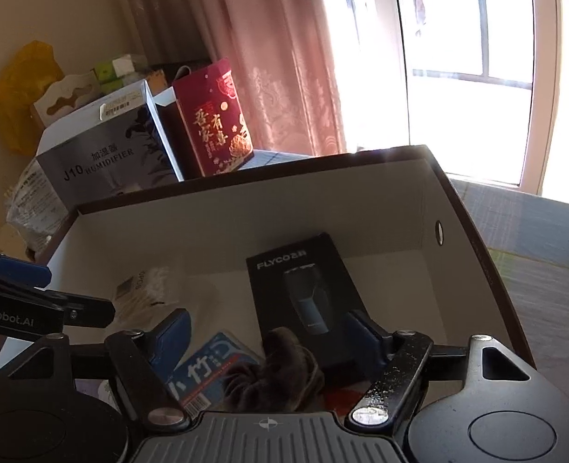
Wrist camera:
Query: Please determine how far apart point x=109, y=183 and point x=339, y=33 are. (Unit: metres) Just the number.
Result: 1.159
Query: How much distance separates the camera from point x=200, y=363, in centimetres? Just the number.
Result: 25.1
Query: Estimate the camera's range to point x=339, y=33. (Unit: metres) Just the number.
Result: 1.165
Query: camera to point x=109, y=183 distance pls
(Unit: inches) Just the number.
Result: 13.2
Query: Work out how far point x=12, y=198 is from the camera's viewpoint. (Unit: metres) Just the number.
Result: 0.847
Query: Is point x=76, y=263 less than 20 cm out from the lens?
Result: No.
